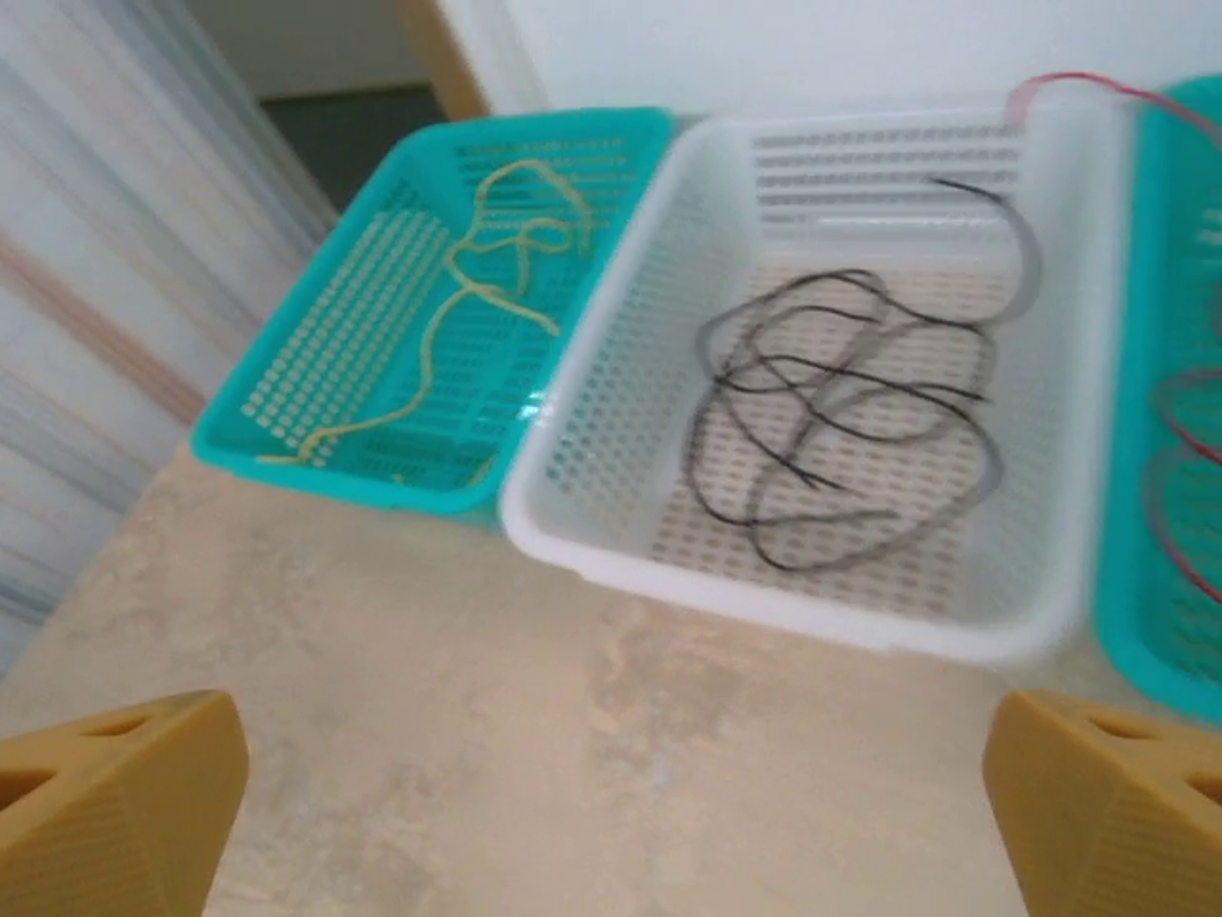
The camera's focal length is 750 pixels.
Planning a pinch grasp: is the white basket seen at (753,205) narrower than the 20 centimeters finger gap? No
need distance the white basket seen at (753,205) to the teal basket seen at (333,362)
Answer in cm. 34.6
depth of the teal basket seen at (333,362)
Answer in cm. 59.8
